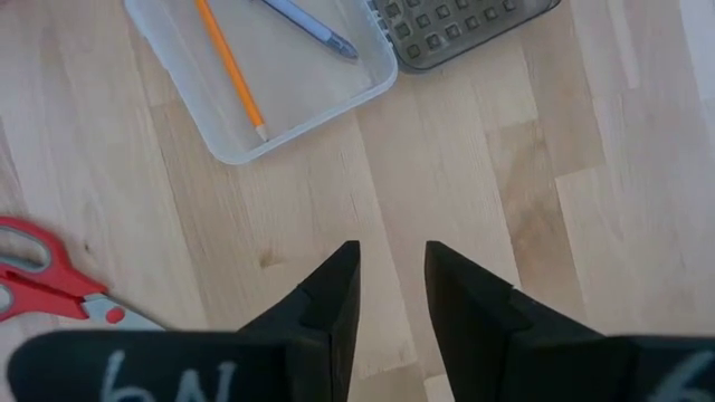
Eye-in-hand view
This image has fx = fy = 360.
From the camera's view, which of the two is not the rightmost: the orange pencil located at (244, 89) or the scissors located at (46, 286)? the scissors
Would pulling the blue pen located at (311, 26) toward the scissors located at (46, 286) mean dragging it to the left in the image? yes
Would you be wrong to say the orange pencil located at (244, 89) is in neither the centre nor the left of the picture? yes
